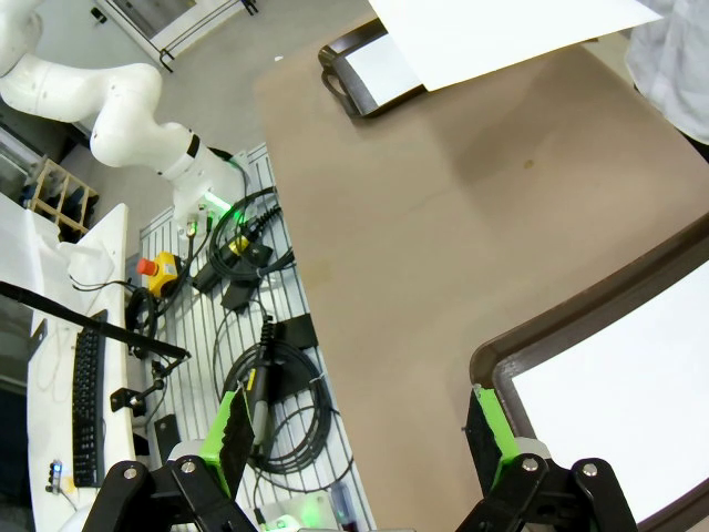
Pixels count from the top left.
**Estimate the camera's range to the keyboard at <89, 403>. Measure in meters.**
Around 0.776 m.

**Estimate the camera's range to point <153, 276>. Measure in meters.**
Around 0.868 m.

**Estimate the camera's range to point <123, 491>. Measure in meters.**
Around 0.076 m.

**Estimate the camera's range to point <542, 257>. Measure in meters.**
Around 0.442 m.

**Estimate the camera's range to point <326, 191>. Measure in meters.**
Around 0.626 m.

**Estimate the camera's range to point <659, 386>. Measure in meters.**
Around 0.324 m.

